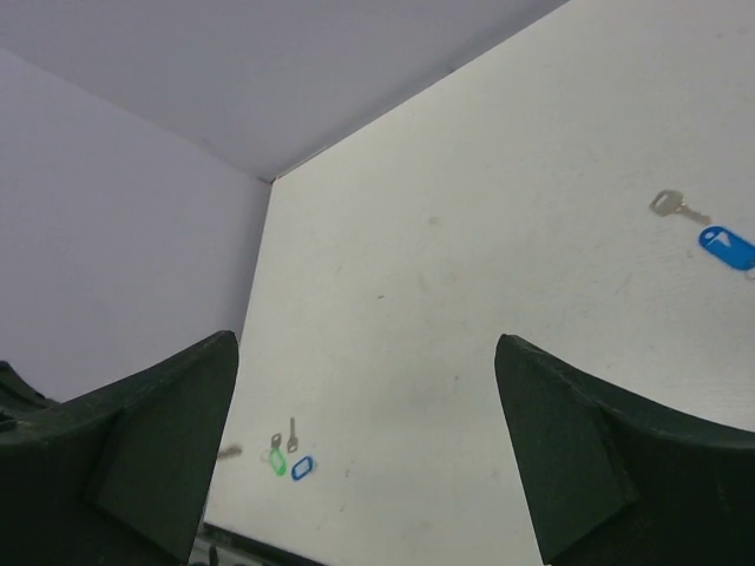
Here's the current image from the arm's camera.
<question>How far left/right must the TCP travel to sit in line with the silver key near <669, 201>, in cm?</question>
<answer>26.9 cm right</answer>
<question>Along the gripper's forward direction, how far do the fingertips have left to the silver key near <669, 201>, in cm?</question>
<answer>24.2 cm</answer>
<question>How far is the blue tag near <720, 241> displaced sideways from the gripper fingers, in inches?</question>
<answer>11.2 in right</answer>
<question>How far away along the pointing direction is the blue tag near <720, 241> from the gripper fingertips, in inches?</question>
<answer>7.3 in</answer>
